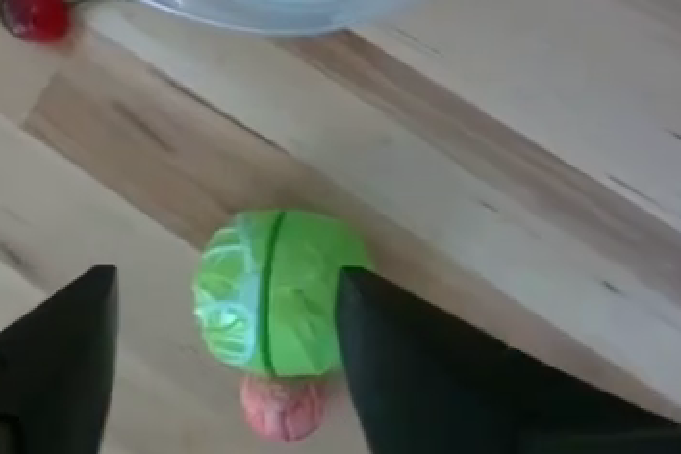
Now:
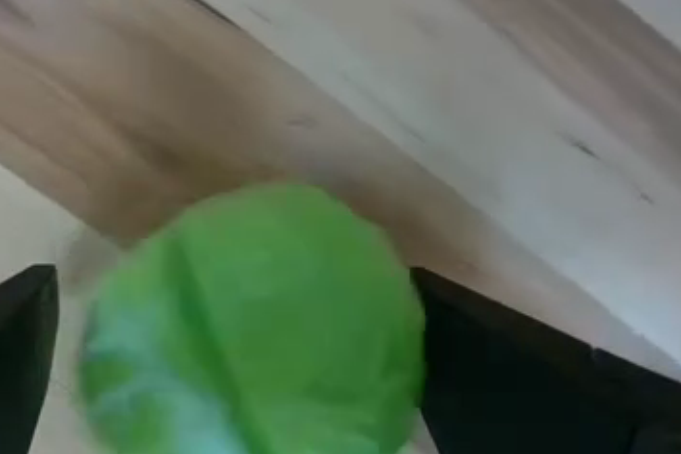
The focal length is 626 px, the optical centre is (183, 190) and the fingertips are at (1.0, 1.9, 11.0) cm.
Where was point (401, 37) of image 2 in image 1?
[372, 150]
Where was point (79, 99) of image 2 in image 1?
[202, 189]
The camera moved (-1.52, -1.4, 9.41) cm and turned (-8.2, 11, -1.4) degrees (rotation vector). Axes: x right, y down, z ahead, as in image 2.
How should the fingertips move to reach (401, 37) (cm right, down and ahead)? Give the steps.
Same point in image 1: (372, 150)
Lens distortion: small
Without the rotation = (372, 150) rotated by (8.2, -11, 1.4) degrees = (251, 65)
Parallax in x = 251 - 401 = -150 px
Pixels from centre = 251 - 183 = 68 px
Depth = (focal length · move right - pixels from centre · move ahead) / parallax = (626 · (-1.52) - 68 · 9.41) / (-150) = (-951.52 - 639.88) / (-150) = -1591.4 / (-150) = 10.6 cm
Right of the camera = (x - centre x) · depth / focal length = (401 - 183) · 10.6 / 626 = 3.7 cm
Down from the camera = (y - centre y) · depth / focal length = (37 - 190) · 10.6 / 626 = -2.6 cm
From the fingertips = (right, down, depth) - fingertips = (3.7, -2.6, 10.6) - (1.0, 1.9, 11.0) = (2.7, -4.5, -0.4) cm
Between the fingers? no
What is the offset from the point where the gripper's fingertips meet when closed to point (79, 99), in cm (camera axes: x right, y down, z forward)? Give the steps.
Same point in image 1: (202, 189)
Lens distortion: small
Without the rotation = (202, 189) rotated by (8.2, -11, 1.4) degrees = (81, 97)
Parallax in x = 81 - 79 = 2 px, too small to triangulate
Depth ≈ 10.7 cm
Right of the camera = (x - centre x) · depth / focal length = (79 - 183) · 10.7 / 626 = -1.8 cm
Down from the camera = (y - centre y) · depth / focal length = (99 - 190) · 10.7 / 626 = -1.6 cm
From the fingertips = (right, down, depth) - fingertips = (-1.8, -1.6, 10.7) - (1.0, 1.9, 11.0) = (-2.8, -3.5, -0.3) cm
Between the fingers? no
